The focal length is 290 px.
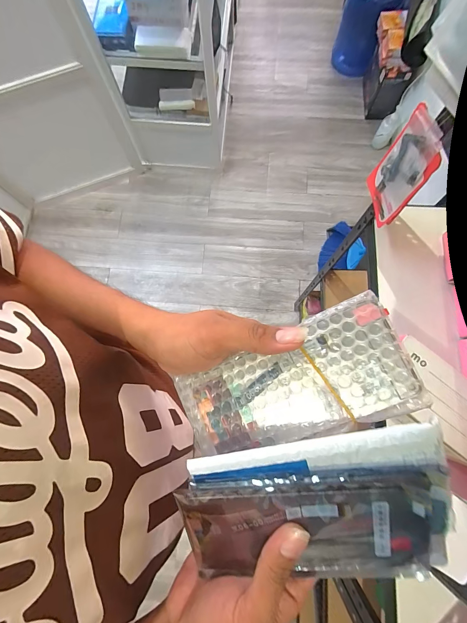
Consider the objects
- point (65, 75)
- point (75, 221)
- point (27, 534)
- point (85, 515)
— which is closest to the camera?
point (27, 534)

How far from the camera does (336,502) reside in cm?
19.7

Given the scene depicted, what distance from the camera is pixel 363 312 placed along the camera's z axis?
20.8 cm

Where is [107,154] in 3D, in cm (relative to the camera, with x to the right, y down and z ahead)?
(-57.1, -71.0, 133.2)

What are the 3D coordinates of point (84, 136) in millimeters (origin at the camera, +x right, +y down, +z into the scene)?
(-626, -734, 1230)

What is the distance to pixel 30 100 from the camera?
3.474 feet

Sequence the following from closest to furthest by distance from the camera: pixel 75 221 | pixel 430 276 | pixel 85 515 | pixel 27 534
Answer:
pixel 27 534 → pixel 85 515 → pixel 430 276 → pixel 75 221

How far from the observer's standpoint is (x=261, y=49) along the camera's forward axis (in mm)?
1725

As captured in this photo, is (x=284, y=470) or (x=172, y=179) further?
(x=172, y=179)

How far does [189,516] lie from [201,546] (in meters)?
0.029

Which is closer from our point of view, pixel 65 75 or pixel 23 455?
pixel 23 455

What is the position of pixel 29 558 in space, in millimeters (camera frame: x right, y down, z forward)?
(-99, 120, 142)

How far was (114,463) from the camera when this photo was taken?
208 millimetres

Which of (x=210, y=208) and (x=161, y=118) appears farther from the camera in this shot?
(x=210, y=208)

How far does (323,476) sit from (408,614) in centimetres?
49.2

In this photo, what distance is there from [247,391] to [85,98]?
1.332 meters

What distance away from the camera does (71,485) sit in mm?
174

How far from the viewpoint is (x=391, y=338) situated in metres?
0.203

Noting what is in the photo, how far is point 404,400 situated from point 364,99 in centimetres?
200.8

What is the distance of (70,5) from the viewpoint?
2.852ft

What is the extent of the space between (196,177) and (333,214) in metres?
0.727

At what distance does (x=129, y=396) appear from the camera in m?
0.260

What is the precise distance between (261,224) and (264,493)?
1.390 m
